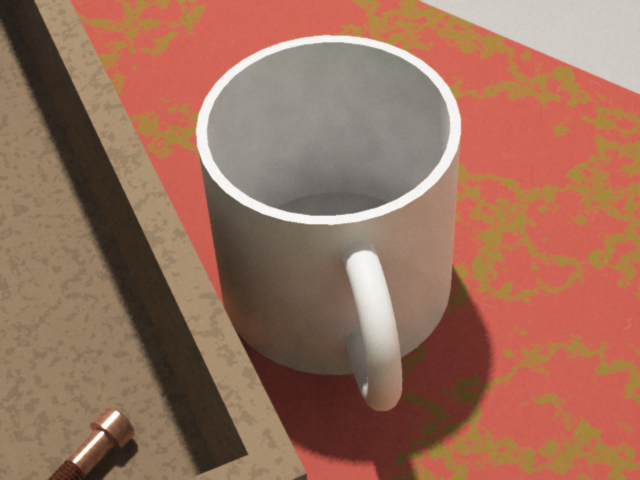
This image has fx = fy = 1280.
- the mug located at column 333, row 161 camera depth: 17.7 inches
- pixel column 277, row 31 camera depth: 20.6 inches
- pixel column 106, row 276 camera depth: 17.4 inches
- pixel column 60, row 191 camera depth: 18.4 inches
- pixel column 77, row 172 camera depth: 18.7 inches
